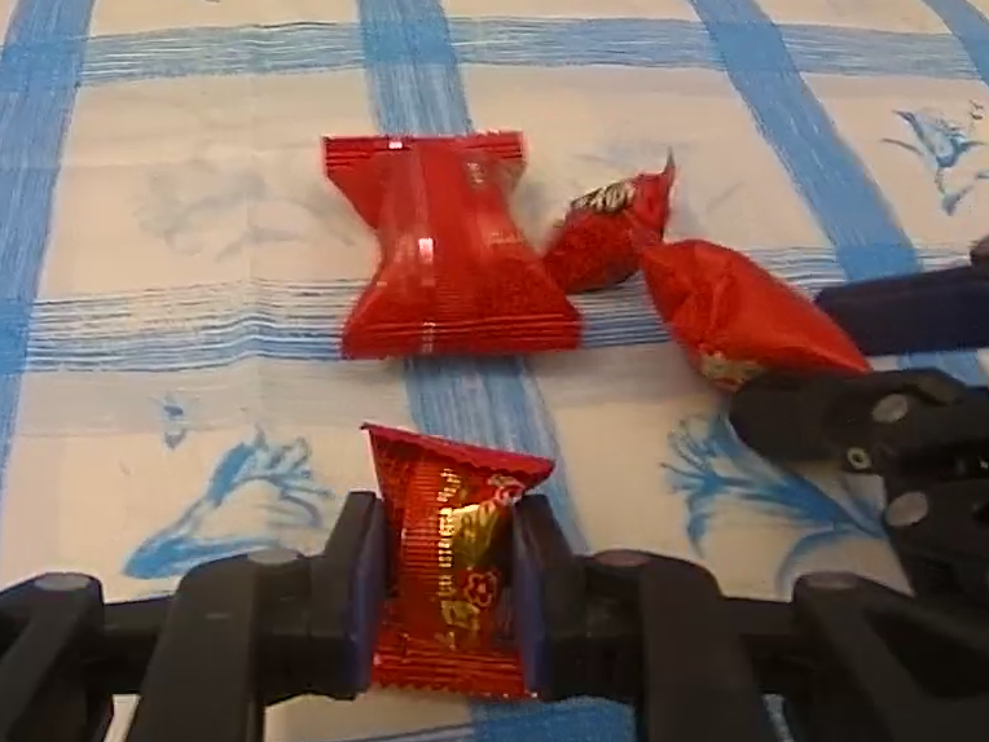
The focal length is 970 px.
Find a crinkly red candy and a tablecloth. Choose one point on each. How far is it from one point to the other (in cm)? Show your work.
Crinkly red candy: at (449, 574), depth ≈ 14.4 cm
Tablecloth: at (168, 69), depth ≈ 27.7 cm
Gap across the image ≈ 13.8 cm
Depth gap = 27.7 - 14.4 = 13.3 cm
Distance = sqrt(gap across the image^2 + depth gap^2) = sqrt(13.8^2 + 13.3^2) = 19.2 cm
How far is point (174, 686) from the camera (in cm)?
7.3
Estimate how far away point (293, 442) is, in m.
0.194
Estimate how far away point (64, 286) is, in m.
0.216
